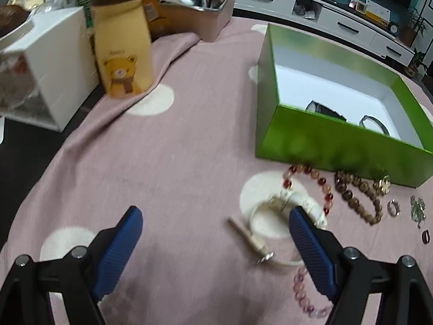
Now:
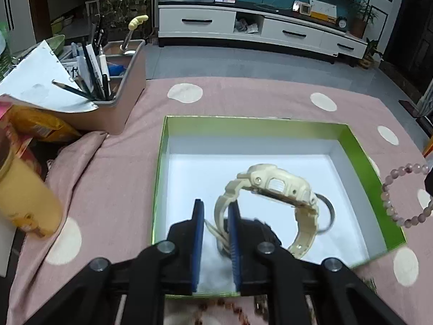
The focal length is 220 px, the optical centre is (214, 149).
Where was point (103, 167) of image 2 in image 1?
[198, 57]
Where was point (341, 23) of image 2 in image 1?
[393, 28]
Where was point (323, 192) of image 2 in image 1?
[377, 118]
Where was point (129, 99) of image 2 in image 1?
[223, 19]
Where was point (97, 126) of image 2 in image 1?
[194, 29]
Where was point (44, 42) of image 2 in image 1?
out of view
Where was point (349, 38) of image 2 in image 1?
[398, 43]
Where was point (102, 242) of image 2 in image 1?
[196, 104]
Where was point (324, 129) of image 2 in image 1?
[381, 73]
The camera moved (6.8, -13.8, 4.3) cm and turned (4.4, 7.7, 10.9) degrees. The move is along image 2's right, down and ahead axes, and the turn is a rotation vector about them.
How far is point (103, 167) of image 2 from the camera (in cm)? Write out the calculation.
Match in image 1: (198, 57)
Lens distortion: too large to triangulate
Depth by eye ≈ 29.4 cm
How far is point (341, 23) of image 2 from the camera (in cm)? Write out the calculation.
Match in image 1: (393, 28)
Lens distortion: too large to triangulate
Depth by eye ≈ 168.5 cm
